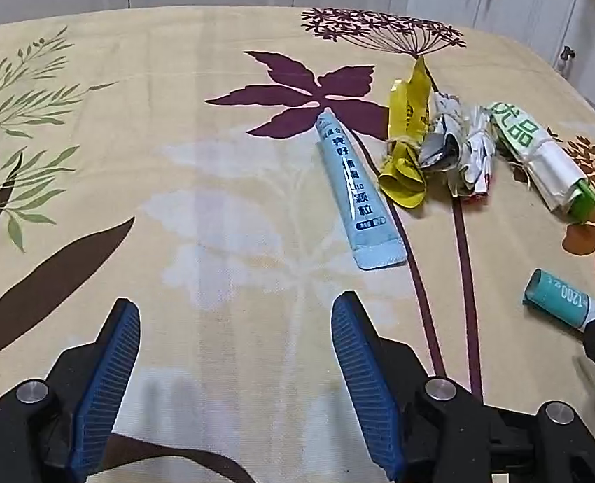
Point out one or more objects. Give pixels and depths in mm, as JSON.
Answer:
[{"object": "pale blue sachet", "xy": [358, 189], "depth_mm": 194}]

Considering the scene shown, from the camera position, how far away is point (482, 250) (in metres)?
0.194

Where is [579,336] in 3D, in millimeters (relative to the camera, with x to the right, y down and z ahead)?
(133, 47, 166)

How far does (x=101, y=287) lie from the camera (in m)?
0.156

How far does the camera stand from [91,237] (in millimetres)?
170

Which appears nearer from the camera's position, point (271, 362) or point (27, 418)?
point (27, 418)

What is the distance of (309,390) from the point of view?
14.2 cm

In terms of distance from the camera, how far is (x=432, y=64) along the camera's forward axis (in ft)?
1.054

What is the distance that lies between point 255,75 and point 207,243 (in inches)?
5.87

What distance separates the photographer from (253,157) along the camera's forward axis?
0.712ft

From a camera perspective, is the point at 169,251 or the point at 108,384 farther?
the point at 169,251

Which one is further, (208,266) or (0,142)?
(0,142)

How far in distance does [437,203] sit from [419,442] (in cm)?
15.6

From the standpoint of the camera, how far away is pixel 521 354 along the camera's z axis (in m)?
0.158

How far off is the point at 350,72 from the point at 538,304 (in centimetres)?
20.7

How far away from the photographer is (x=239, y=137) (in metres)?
0.227

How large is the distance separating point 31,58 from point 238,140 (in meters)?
0.211

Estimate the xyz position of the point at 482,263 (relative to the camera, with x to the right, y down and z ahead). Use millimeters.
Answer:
(87, 12, 188)
